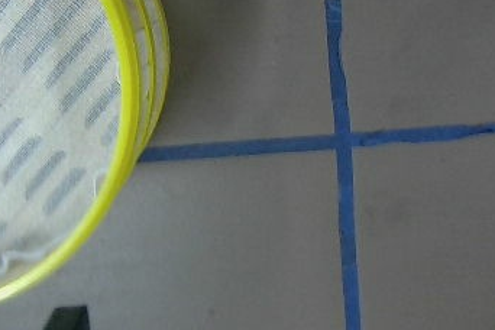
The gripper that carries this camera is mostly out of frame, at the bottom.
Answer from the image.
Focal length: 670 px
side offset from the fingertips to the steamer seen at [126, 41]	6 centimetres to the left
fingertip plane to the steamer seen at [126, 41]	14 centimetres
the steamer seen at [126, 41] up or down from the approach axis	up
